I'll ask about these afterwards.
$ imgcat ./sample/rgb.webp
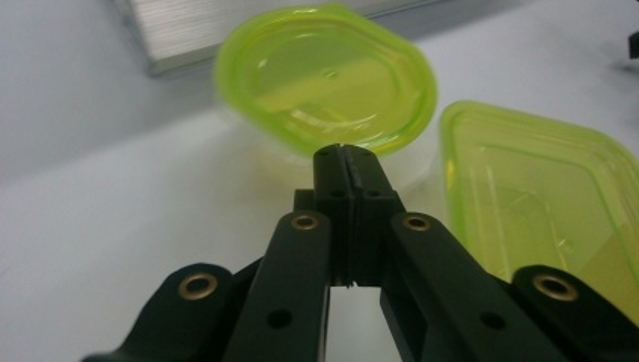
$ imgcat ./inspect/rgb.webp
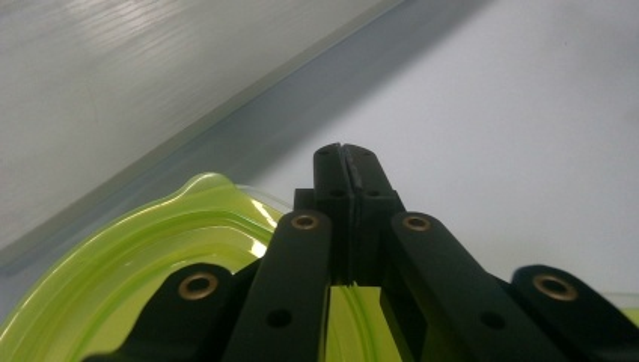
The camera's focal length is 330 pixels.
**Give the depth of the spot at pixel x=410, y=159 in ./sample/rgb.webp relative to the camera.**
21.9 cm

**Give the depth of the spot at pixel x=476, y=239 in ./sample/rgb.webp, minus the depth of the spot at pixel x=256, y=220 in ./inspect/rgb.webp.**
5.1 cm

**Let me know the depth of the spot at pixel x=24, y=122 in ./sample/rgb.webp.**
18.6 cm

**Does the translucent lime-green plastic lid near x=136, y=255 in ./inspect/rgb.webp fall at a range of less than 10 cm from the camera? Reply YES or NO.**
NO

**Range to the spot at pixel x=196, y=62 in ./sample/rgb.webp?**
22.5 cm

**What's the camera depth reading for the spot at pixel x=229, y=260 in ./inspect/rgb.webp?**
14.4 cm

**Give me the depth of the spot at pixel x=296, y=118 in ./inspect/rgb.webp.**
18.8 cm

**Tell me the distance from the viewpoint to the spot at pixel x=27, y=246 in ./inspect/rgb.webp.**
14.1 cm

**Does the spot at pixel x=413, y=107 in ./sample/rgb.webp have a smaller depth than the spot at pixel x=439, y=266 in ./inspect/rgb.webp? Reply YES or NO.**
NO

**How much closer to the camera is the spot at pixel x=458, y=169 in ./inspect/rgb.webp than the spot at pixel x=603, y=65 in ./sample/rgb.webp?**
14.2 cm

